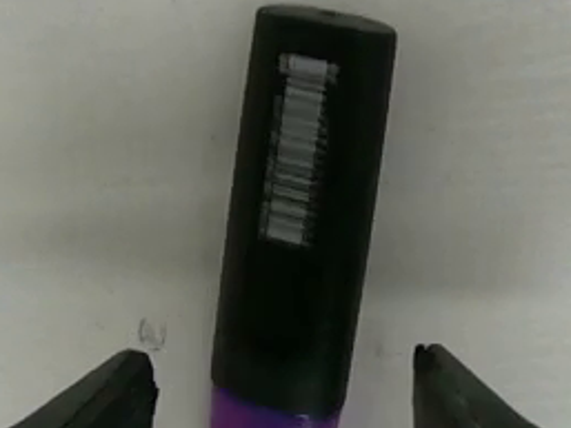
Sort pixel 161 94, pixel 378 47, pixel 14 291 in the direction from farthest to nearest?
pixel 14 291, pixel 161 94, pixel 378 47

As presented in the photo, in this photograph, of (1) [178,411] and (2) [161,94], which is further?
(1) [178,411]

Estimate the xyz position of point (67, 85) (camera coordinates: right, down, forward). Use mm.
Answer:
(-40, -23, 163)

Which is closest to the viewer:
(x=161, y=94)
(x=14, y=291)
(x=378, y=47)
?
(x=378, y=47)

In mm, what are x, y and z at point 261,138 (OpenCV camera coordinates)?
(-4, -12, 146)

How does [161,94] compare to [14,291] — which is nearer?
[161,94]

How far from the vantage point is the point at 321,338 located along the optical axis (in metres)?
0.155

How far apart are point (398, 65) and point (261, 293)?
0.046 m

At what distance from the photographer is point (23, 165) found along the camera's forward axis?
0.172 m

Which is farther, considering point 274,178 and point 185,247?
point 185,247

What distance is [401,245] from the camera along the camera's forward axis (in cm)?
16.5

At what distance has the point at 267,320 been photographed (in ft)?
0.505

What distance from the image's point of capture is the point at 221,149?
163 millimetres

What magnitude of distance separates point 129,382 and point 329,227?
0.140 ft

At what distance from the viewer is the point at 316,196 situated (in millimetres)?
146

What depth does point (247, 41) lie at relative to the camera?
15.4 cm

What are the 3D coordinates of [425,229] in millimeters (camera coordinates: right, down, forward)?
(26, 3, 163)

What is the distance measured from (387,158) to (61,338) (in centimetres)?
8.1

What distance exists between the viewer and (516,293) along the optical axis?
0.541ft

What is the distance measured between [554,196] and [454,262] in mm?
22

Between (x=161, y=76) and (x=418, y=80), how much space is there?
4.6cm

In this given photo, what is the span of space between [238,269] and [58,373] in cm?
6.1

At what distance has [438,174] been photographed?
15.8cm
